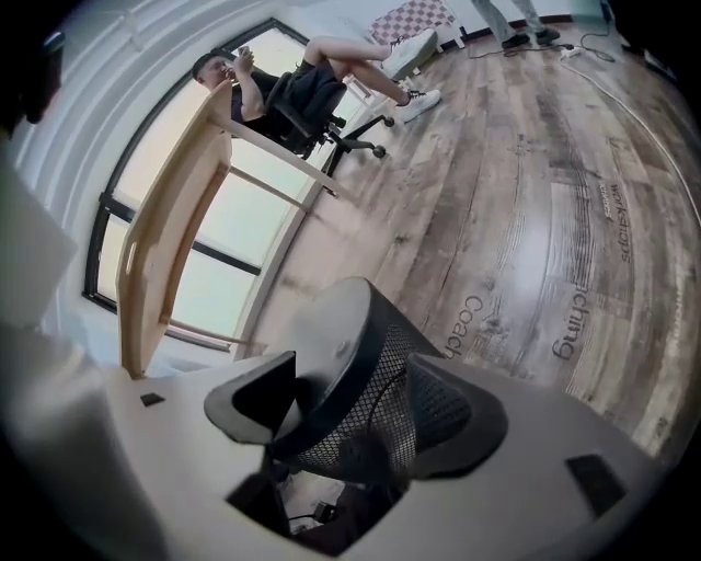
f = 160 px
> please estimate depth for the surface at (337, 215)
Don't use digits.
Eighty-seven centimetres.
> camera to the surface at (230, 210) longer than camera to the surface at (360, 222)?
Yes.
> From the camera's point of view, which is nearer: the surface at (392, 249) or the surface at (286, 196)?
The surface at (392, 249).
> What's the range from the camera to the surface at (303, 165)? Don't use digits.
Fifty-nine centimetres.
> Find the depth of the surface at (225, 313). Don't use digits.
One hundred thirty-six centimetres.
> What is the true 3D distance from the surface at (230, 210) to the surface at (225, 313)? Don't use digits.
Ninety-seven centimetres.
